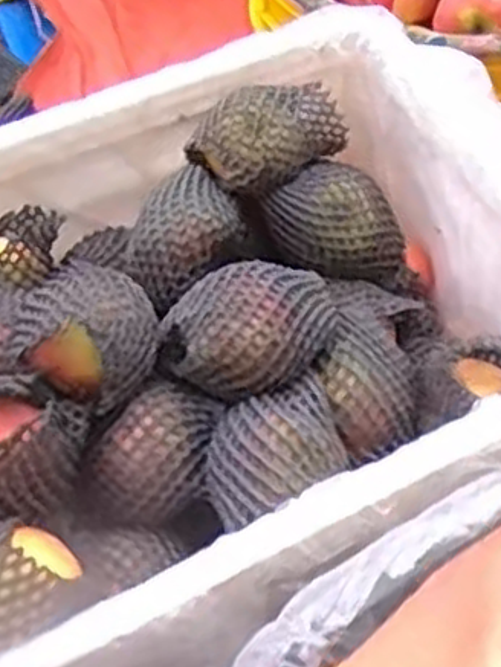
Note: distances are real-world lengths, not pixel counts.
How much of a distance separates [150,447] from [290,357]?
0.095 m

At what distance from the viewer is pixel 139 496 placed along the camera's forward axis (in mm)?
599

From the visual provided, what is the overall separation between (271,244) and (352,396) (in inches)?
5.52

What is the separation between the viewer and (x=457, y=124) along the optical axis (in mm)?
670

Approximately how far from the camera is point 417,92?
2.313 feet

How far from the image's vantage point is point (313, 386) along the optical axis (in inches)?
24.10

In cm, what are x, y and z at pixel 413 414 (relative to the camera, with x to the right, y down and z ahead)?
(9.9, 4.7, 63.7)

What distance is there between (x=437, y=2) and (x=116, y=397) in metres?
0.532

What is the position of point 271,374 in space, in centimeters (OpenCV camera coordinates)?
(1.2, 2.2, 60.3)

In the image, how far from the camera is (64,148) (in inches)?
27.72

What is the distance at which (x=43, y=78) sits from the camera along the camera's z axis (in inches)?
42.12

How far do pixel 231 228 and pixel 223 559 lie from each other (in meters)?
0.255

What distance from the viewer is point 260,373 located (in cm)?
60.0

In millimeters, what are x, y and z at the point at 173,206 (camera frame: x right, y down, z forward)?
(-52, -85, 677)

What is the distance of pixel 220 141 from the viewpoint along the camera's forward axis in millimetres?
688

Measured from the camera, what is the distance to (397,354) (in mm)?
643

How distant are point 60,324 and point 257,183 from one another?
19.1 cm

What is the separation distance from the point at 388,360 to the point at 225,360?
11.0cm
